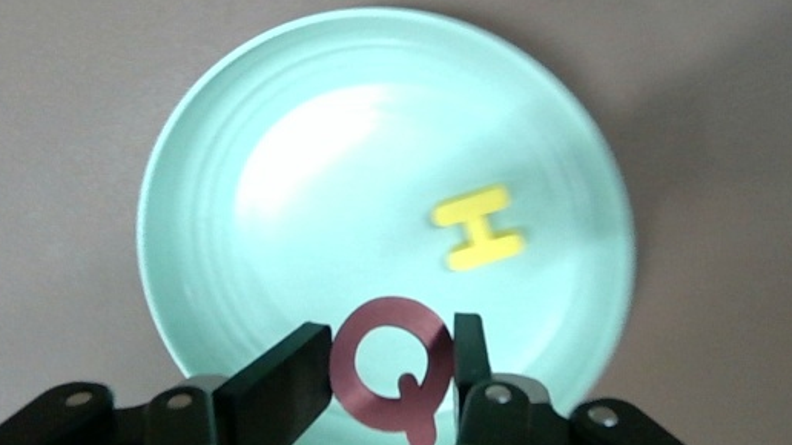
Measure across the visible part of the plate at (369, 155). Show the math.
Real size ≈ 19.4 cm
Edge pixels: (145, 176), (631, 226)
Size in pixels = √((631 − 145)² + (226 − 176)²) = 489 px
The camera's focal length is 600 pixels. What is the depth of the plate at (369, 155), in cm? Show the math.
Distance = focal length × real size / size in pixels = 600 × 19.4 / 489 = 23.8 cm
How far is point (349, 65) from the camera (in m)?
0.25
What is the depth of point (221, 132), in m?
0.25
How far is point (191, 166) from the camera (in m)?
0.25
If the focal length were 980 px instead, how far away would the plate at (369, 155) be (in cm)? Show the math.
Distance = focal length × real size / size in pixels = 980 × 19.4 / 489 = 38.9 cm
